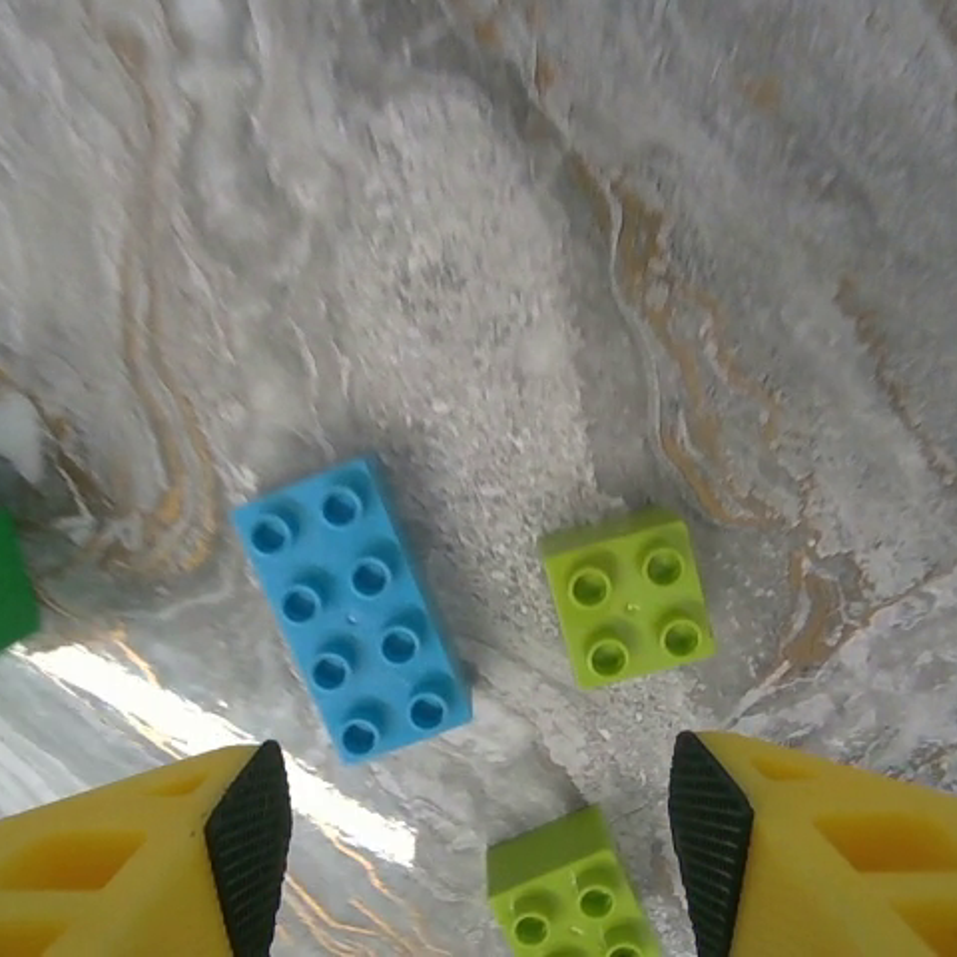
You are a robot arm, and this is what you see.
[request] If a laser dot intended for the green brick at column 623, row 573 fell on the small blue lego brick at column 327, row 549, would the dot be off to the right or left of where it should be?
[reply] left
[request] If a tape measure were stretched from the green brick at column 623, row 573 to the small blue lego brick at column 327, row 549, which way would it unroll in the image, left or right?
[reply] left
